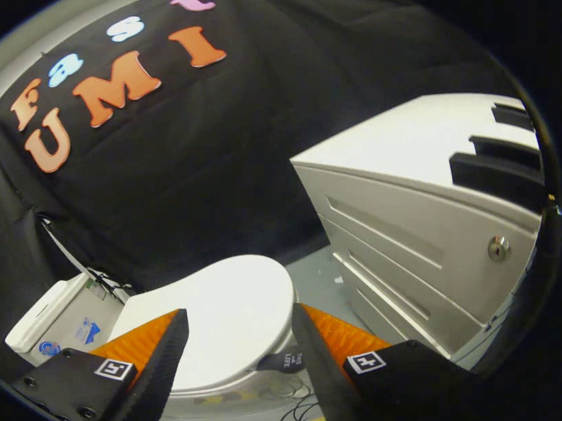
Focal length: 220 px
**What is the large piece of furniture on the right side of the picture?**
It is a white cabinet with drawers and a round metal lock.

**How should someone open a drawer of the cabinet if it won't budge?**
Check the lock first, don't force it

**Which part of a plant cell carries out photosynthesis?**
The chloroplast

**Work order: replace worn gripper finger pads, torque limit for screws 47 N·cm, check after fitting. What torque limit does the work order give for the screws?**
The work order gives a torque limit of 47 N·cm.

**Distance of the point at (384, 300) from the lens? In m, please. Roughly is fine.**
0.35

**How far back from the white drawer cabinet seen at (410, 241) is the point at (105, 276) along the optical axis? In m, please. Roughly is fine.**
0.81

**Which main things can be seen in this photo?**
Colourful letters, dark curtain, white cabinet, rounded white surface, gripper fingers

